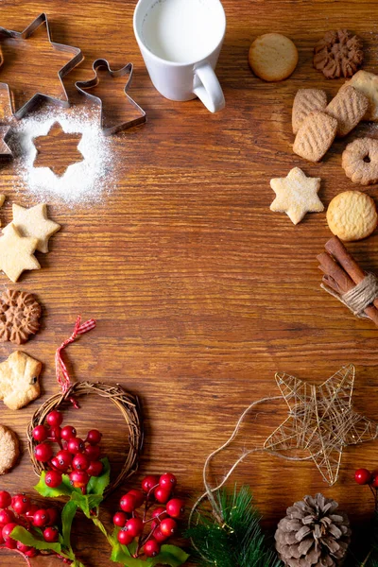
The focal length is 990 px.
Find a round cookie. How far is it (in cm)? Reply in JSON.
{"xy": [273, 57], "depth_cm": 97.7}
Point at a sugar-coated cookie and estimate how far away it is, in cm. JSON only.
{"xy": [347, 109], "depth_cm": 95.4}
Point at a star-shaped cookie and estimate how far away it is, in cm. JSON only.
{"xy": [296, 195], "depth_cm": 95.3}
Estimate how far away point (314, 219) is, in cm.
96.0
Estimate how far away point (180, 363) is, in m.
0.941
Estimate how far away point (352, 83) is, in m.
0.971
